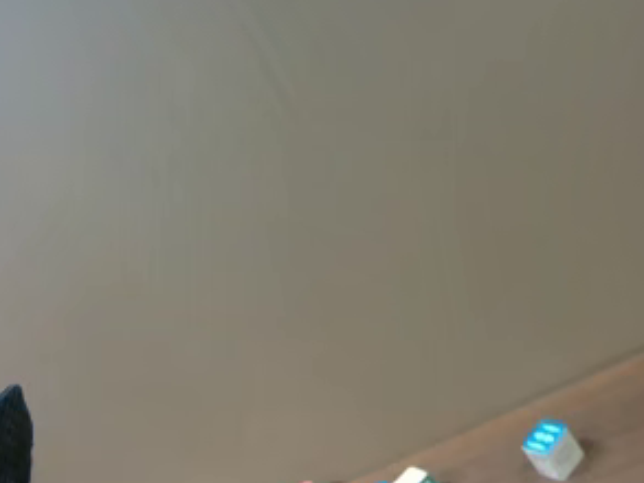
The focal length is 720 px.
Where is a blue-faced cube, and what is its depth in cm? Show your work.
Location: (550, 444)
Endpoints: (534, 431), (572, 470)
Size in the image = sqrt((572 - 534)^2 + (470 - 431)^2) = 54 px
Real size: about 4.0 cm
Distance = focal length * real size / size in the image = 720 * 4.0 / 54 = 53.3 cm
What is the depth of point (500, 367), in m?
0.682
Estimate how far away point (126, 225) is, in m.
0.709
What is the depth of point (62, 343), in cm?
76.6
